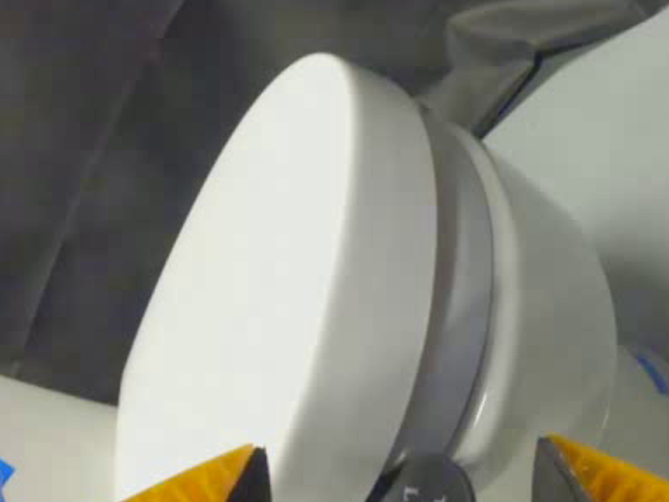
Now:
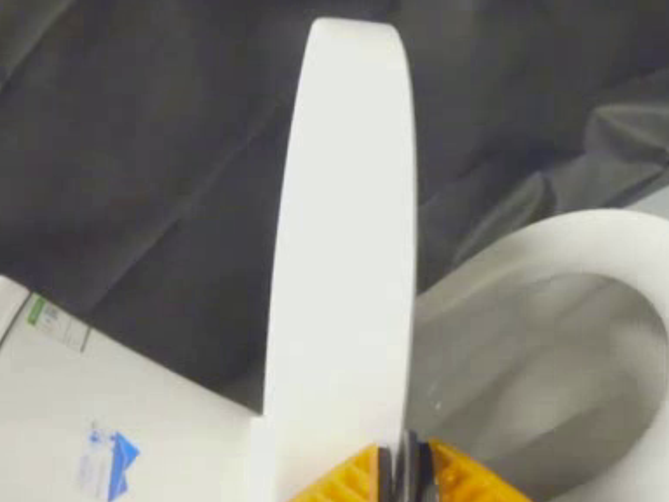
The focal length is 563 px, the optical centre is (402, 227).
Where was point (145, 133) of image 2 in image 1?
[5, 168]
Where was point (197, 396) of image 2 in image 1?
[67, 407]
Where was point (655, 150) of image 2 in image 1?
[519, 46]
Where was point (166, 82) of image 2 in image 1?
[6, 115]
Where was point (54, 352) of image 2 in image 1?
out of view
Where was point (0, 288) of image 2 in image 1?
out of view
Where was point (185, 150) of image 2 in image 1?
[46, 173]
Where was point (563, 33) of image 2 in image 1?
out of view
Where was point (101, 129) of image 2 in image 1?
out of view
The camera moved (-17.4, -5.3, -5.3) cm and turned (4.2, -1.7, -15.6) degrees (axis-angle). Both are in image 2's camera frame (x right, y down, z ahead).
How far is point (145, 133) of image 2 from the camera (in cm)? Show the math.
Same point in image 1: (5, 168)
Lens distortion: too large to triangulate
Depth ≈ 85.8 cm
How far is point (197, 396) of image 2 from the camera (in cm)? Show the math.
Same point in image 1: (67, 407)
Lens distortion: too large to triangulate
Depth ≈ 55.8 cm
